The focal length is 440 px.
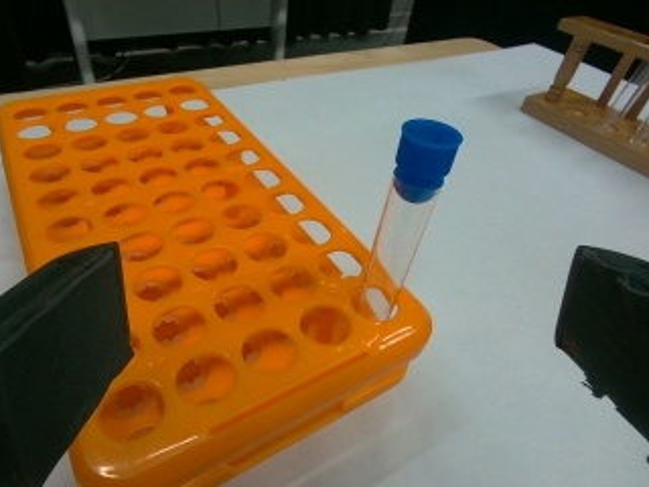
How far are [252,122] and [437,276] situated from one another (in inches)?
7.93

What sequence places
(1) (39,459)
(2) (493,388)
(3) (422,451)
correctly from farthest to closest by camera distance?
1. (2) (493,388)
2. (3) (422,451)
3. (1) (39,459)

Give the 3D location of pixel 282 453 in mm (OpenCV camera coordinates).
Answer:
(-16, 80, 167)

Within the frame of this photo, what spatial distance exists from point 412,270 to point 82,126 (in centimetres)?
21.3

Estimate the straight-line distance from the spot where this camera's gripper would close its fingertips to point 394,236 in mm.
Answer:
32

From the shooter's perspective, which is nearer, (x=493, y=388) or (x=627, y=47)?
(x=493, y=388)

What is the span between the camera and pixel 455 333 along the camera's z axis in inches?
8.81

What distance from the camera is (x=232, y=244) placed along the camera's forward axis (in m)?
0.180

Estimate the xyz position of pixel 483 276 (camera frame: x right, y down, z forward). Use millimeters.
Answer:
(91, 19, 258)

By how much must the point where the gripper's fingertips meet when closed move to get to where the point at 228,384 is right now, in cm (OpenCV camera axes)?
(-3.4, 3.8, 2.3)

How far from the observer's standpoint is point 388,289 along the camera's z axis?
15.3 cm

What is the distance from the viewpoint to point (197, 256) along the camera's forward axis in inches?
6.85

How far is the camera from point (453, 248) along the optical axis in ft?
0.897

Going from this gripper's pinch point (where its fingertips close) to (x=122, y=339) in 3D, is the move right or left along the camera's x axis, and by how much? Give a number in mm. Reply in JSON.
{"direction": "left", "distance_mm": 42}

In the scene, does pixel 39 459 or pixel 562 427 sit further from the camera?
pixel 562 427

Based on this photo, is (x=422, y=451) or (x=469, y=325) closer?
(x=422, y=451)

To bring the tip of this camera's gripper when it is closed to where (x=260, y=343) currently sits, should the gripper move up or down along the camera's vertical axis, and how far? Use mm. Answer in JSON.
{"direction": "down", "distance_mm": 28}

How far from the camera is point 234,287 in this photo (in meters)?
0.165

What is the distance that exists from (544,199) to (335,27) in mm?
2379

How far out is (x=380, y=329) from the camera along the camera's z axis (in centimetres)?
15.8

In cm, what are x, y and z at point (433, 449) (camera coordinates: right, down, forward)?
(4.3, 8.2, 17.8)

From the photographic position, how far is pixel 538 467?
179mm

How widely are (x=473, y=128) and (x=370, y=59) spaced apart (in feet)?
0.716

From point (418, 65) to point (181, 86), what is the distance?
315 millimetres

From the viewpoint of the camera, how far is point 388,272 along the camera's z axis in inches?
5.83

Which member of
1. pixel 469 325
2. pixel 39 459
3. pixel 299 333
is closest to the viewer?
pixel 39 459

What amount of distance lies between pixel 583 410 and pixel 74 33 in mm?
1685
